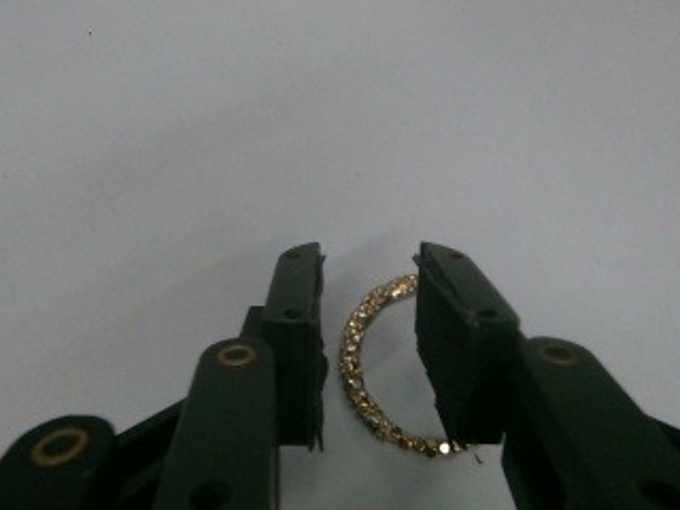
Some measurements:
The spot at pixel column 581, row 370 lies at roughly 67 mm from the camera.
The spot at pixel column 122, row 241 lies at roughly 120 mm from the camera.
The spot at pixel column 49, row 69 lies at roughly 142 mm from the camera.
